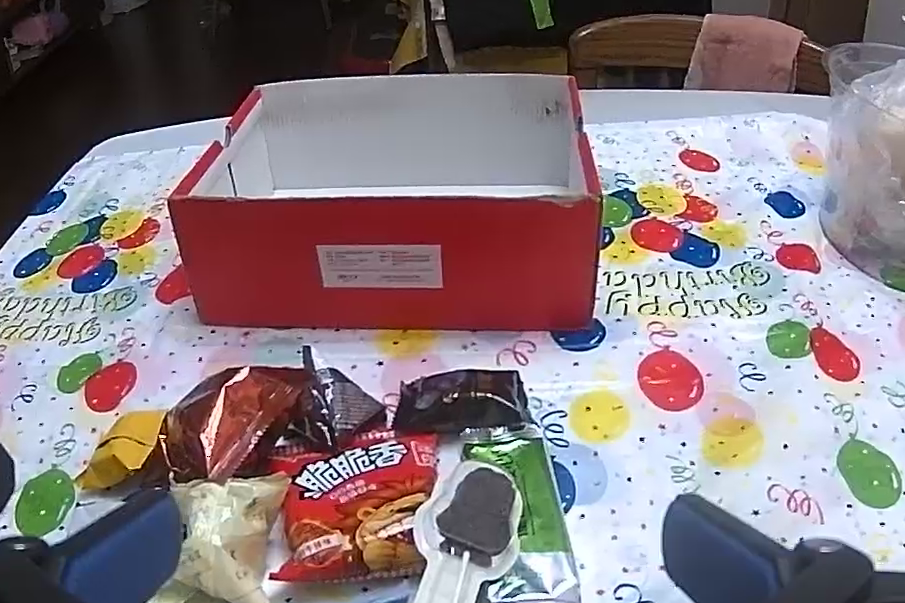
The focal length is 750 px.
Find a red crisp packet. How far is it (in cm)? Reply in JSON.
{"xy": [358, 510], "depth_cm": 36.4}
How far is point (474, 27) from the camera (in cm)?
205.9
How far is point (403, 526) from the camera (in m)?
0.351
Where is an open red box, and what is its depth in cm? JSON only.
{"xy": [388, 265], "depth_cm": 48.2}
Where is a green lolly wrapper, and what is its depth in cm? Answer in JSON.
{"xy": [534, 516], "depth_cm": 36.7}
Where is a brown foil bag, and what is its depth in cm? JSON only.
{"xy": [228, 425], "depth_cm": 37.9}
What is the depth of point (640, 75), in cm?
104.4
